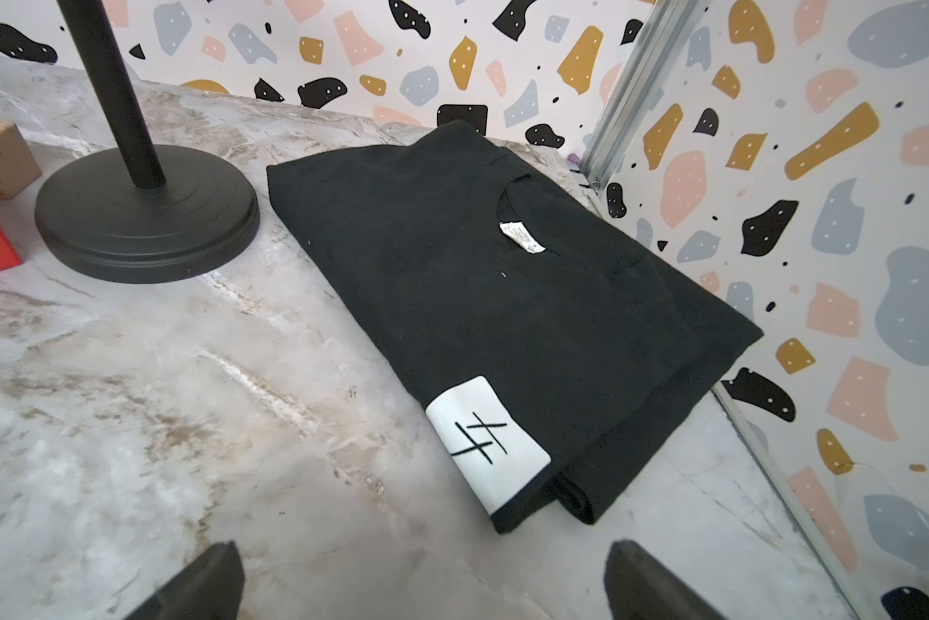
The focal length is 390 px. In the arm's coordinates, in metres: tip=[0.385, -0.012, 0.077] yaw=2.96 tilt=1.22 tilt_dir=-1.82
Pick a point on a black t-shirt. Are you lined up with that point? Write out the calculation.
Black t-shirt: at (557, 347)
Going straight down, the gripper lands at: (396, 614)
Gap right in the image ≈ 0.080 m
Gap up in the image ≈ 0.114 m
Image right, in the arm's axes = (cos(yaw), sin(yaw)) = (cos(2.96), sin(2.96)) = (-0.984, 0.181)
Image up, in the arm's axes = (-sin(yaw), cos(yaw)) = (-0.181, -0.984)
Move = gap right × image right + gap up × image up = 0.080 × (-0.984, 0.181) + 0.114 × (-0.181, -0.984) = (-0.099, -0.098) m
Goal = tip + move = (0.385, -0.012) + (-0.099, -0.098) = (0.286, -0.110) m
Length of the move = √((-0.099)² + (-0.098)²) = 0.139 m
Lined up (within 0.02 m)? 0.139 ≥ 0.02, so no
